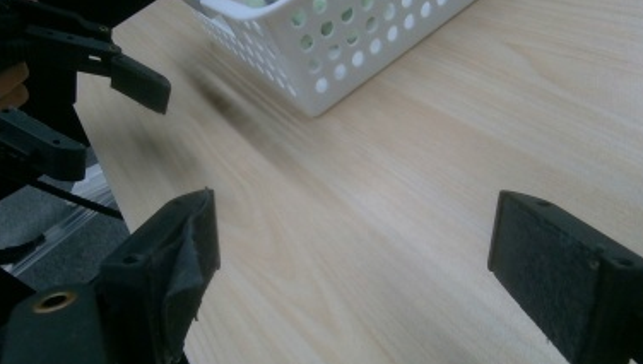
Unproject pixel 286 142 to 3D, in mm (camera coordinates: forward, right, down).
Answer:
(245, -23, -26)

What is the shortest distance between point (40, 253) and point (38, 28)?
1.29 meters

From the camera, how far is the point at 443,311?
15.3 cm

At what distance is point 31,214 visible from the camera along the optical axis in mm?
1356

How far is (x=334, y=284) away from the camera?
0.574ft

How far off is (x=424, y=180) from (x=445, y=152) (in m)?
0.02

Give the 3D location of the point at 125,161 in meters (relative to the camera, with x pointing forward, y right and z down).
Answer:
(0.289, -0.153, -0.016)

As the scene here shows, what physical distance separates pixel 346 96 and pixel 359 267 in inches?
4.82

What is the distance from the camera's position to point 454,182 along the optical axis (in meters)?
0.19

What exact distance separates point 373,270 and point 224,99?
192mm

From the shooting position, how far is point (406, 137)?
216 mm

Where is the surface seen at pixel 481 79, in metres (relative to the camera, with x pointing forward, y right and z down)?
(0.225, 0.097, -0.062)

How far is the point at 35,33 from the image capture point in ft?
0.70

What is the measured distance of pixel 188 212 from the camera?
0.271 ft

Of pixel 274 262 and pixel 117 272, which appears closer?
pixel 117 272

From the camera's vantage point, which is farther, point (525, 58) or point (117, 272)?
point (525, 58)

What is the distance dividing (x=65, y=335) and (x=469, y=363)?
0.441 ft

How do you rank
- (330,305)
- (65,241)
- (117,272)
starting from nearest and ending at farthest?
(117,272)
(330,305)
(65,241)

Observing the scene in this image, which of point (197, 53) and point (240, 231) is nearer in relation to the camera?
point (240, 231)

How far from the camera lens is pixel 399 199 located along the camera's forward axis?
0.631 ft

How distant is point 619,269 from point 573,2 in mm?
250

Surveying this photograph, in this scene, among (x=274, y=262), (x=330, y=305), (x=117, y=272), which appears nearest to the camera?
(x=117, y=272)

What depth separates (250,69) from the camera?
0.989 feet
